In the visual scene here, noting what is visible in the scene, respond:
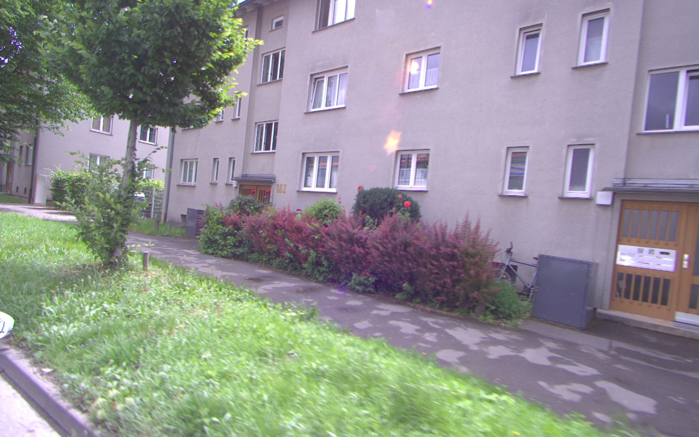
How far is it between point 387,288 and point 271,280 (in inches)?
91.5

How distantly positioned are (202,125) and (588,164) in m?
7.34

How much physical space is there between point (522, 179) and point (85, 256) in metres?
8.81

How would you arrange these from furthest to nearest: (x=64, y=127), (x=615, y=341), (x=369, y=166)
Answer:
1. (x=64, y=127)
2. (x=369, y=166)
3. (x=615, y=341)

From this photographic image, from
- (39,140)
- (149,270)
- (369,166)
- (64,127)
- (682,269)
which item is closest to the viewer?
(149,270)

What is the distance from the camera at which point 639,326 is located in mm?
6244

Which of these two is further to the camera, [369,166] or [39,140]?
[39,140]

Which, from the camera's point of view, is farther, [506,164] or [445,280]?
[506,164]

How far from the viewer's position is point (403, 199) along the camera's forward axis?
828cm

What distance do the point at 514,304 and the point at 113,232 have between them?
6192 millimetres

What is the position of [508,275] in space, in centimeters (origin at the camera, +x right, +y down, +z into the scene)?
(332, 96, 759)

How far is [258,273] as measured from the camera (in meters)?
7.85

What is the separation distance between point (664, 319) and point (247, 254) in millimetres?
8868

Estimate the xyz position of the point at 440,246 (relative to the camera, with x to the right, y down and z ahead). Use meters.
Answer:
(1.51, 0.29, 6.07)

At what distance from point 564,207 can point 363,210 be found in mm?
4196

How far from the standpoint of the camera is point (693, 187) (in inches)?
247

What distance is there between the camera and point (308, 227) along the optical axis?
8.02m

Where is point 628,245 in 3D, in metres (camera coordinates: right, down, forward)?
(5.25, 0.32, 6.80)

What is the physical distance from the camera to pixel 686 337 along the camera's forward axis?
5878 millimetres

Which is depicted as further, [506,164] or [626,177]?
[506,164]

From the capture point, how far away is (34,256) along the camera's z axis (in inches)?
238

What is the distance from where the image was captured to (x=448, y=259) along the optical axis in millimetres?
5899

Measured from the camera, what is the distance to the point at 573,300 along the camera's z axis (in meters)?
5.80
